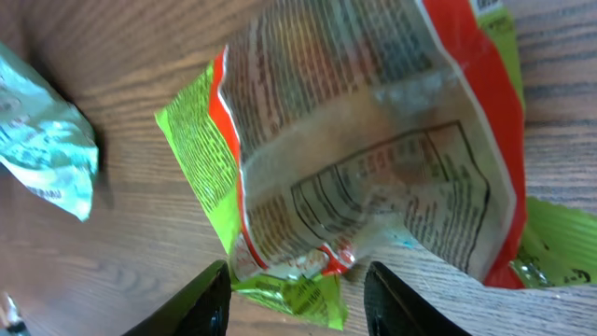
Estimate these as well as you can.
Looking at this frame, should the TCP go left to align with the packet at <48, 149>? Return a boolean.
True
If I'm looking through this camera, how far away is the packet at <48, 149>, in m?
0.204 metres
